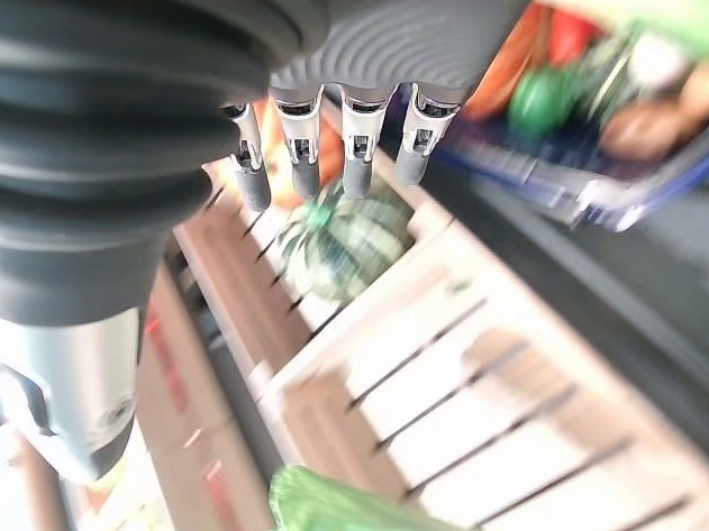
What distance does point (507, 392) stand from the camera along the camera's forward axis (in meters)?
0.523

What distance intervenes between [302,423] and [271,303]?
0.249m

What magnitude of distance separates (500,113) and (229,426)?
24.97 inches

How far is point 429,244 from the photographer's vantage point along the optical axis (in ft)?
1.440

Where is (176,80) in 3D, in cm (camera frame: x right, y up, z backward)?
(-2.4, 2.5, -4.9)

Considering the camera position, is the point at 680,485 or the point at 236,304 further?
the point at 236,304

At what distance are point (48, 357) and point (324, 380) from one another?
1.887 feet

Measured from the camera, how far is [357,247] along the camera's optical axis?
1.568 ft

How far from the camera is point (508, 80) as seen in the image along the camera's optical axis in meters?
0.549

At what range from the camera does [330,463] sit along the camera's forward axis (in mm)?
510

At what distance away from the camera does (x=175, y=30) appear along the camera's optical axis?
0.045m

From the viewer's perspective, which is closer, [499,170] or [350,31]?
[350,31]

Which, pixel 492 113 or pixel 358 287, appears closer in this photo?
pixel 358 287

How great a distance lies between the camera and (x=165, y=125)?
5.1 centimetres

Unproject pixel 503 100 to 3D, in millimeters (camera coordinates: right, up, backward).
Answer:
(227, 251, -572)

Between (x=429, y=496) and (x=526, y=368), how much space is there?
0.253 meters

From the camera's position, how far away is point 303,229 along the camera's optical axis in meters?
0.520

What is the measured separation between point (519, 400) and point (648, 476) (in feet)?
0.513

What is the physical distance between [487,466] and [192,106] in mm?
606

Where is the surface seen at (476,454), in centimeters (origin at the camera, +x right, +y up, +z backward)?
(18.2, -28.2, -53.0)

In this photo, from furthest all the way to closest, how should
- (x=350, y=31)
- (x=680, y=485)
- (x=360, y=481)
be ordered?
1. (x=360, y=481)
2. (x=680, y=485)
3. (x=350, y=31)

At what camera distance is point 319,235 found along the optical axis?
50.3 cm

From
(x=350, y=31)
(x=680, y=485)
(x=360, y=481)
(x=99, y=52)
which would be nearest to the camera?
(x=99, y=52)
